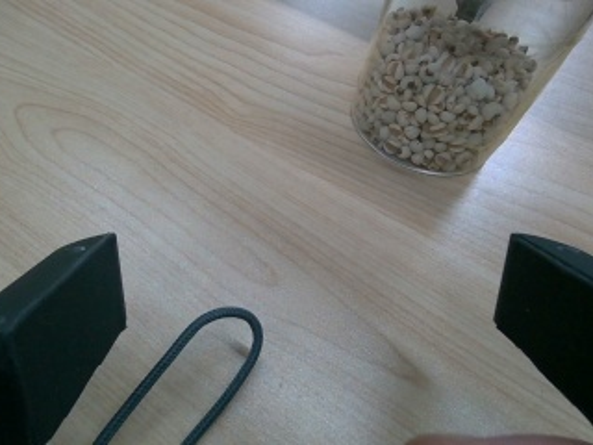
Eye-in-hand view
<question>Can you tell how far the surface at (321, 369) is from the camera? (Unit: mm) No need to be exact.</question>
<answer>The distance between the lens and the surface at (321, 369) is 106 mm.</answer>
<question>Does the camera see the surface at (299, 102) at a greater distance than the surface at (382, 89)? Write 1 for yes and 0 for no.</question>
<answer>1</answer>
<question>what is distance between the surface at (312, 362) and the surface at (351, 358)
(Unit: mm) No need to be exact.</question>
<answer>The distance separating the surface at (312, 362) and the surface at (351, 358) is roughly 11 mm.</answer>
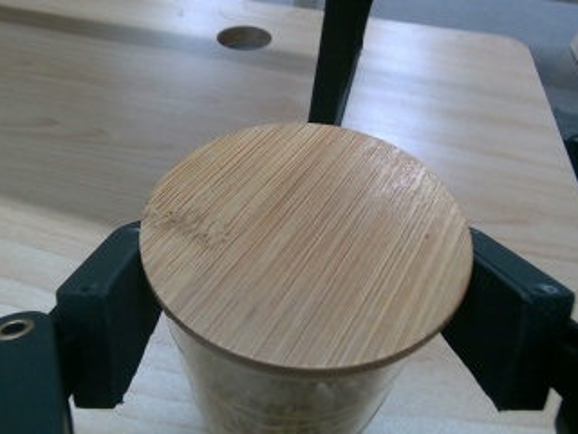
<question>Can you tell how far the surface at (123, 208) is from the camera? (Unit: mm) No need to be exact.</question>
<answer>The distance between the lens and the surface at (123, 208) is 191 mm.</answer>
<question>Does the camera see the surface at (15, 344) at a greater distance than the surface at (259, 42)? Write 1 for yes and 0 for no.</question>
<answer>0</answer>
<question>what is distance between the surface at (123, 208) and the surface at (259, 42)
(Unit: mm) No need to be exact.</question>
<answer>The distance separating the surface at (123, 208) and the surface at (259, 42) is roughly 200 mm.</answer>
